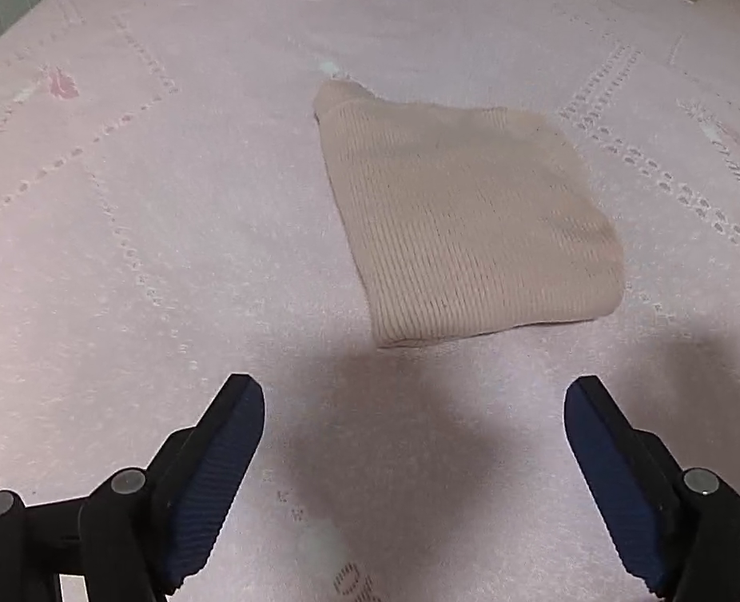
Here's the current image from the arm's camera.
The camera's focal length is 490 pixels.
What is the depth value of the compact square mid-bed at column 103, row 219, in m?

0.402 m.

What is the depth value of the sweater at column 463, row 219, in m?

0.407 m.

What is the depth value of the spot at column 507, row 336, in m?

0.342 m.

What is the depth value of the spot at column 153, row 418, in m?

0.301 m.

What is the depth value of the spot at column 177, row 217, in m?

0.406 m.

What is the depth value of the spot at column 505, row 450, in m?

0.293 m.

